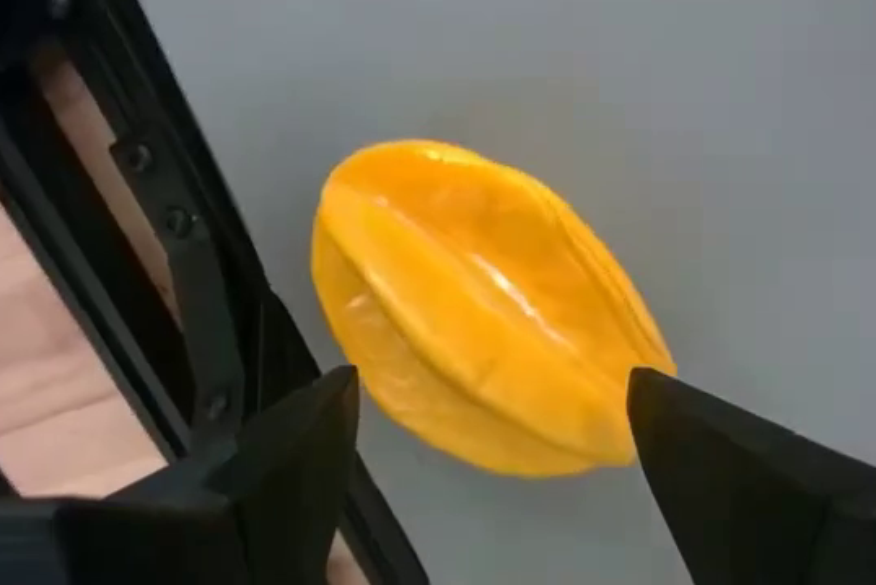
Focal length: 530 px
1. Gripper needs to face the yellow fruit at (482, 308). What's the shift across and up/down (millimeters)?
2 millimetres left, then 13 millimetres up
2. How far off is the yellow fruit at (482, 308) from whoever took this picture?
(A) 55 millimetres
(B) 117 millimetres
B
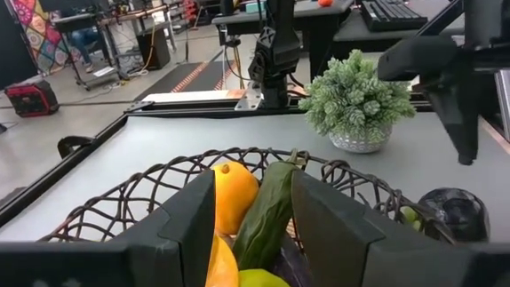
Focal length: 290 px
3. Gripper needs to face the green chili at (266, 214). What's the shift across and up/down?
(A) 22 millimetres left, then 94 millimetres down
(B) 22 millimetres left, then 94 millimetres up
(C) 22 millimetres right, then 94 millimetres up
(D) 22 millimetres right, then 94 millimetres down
D
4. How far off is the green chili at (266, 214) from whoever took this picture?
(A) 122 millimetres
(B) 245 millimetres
B
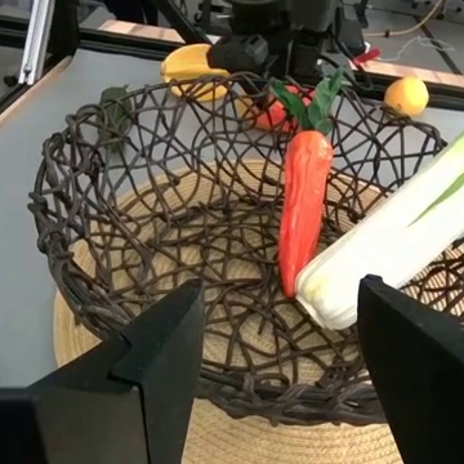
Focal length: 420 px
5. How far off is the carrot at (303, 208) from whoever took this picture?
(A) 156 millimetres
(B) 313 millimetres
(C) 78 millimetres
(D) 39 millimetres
B
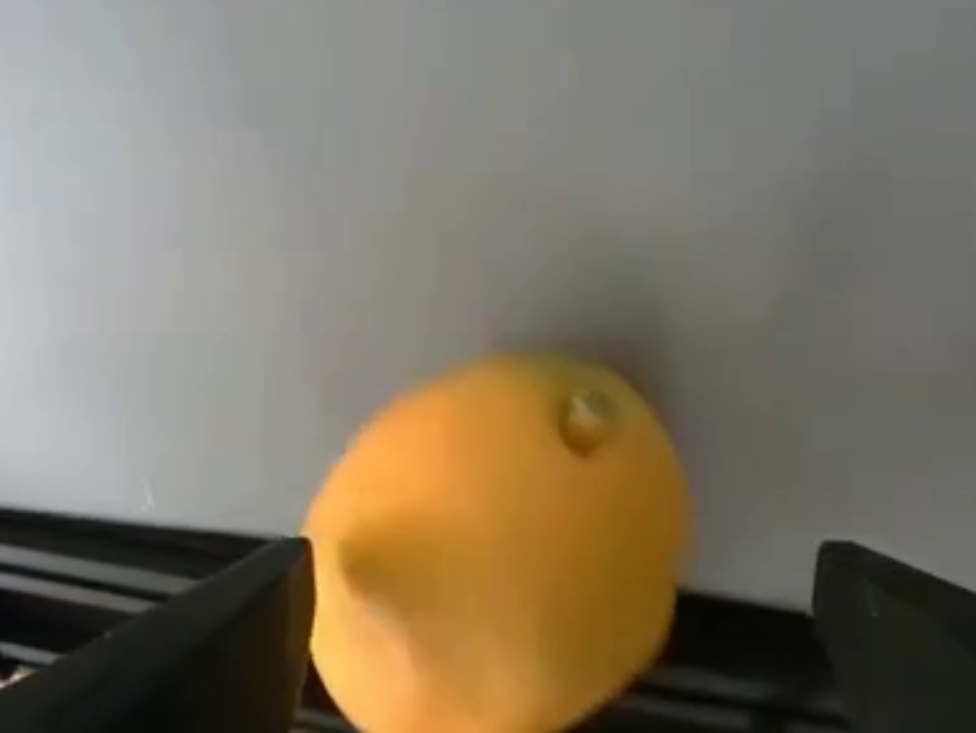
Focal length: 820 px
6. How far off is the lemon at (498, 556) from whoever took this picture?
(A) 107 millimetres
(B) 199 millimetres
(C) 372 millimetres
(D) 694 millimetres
A
